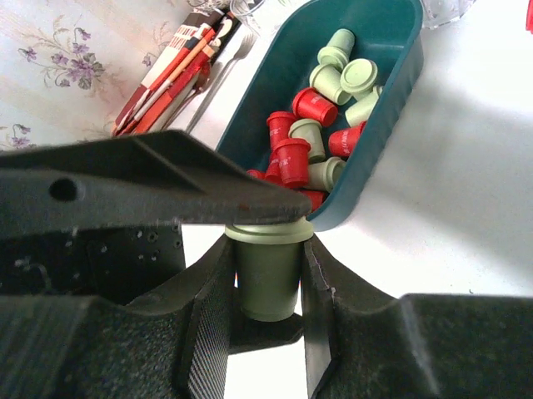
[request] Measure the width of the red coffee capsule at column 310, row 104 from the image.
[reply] 2.6 cm
